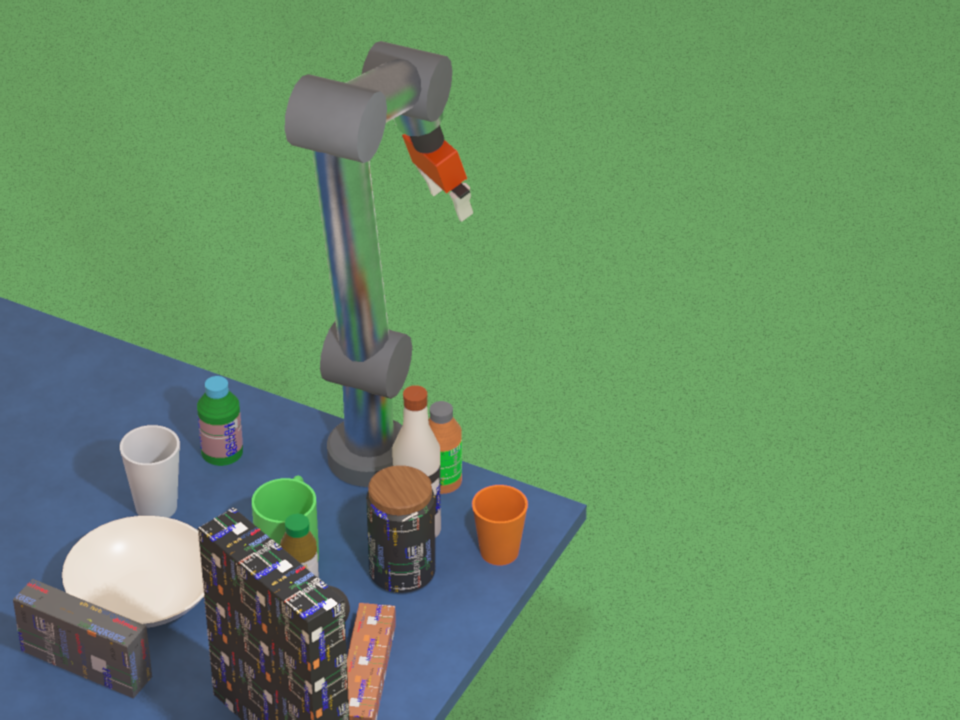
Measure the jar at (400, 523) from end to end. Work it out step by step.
Real size ≈ 16.4 cm
Edge pixels: (399, 466), (402, 592)
Size in the image = √((402 − 399)² + (592 − 466)²) = 126 px
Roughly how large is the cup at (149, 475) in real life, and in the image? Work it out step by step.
Real size ≈ 11.5 cm
Edge pixels: (149, 426), (149, 515)
Size in the image = 515 − 426 = 89 px
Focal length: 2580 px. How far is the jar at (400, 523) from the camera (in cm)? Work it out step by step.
Distance = focal length × real size / size in the image = 2580 × 16.4 / 126 = 335.8 cm
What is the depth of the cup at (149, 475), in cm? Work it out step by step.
Distance = focal length × real size / size in the image = 2580 × 11.5 / 89 = 333.4 cm
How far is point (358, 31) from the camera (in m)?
5.61
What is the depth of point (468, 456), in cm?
456.6
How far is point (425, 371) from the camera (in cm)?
474.2
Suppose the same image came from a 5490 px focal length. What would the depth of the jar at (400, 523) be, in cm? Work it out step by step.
Distance = focal length × real size / size in the image = 5490 × 16.4 / 126 = 714.6 cm
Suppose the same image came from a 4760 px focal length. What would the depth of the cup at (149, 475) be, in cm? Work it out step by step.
Distance = focal length × real size / size in the image = 4760 × 11.5 / 89 = 615.1 cm
